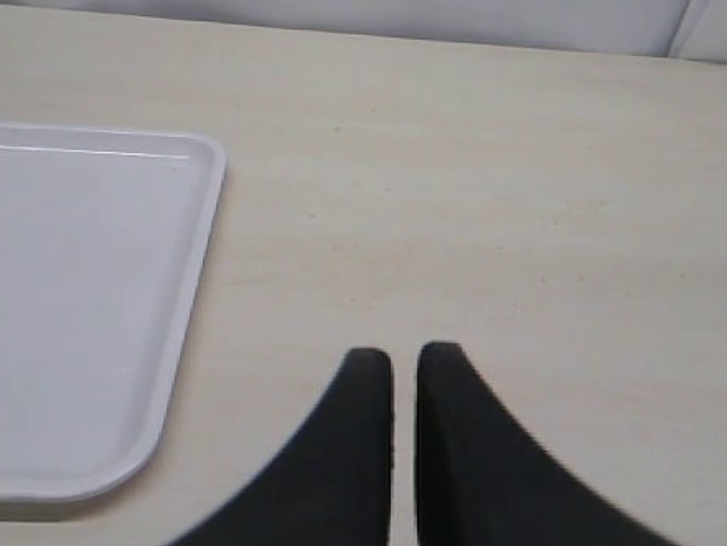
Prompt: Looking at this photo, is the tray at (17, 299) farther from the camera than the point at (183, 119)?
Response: No

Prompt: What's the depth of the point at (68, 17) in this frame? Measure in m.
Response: Estimated at 0.674 metres.

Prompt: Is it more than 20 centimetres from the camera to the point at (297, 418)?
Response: Yes

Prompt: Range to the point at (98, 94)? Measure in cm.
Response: I'd estimate 57.1 centimetres.

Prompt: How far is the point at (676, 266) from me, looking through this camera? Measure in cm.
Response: About 45.7 centimetres from the camera.

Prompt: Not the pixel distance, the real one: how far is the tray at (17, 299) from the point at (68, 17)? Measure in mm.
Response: 363 millimetres

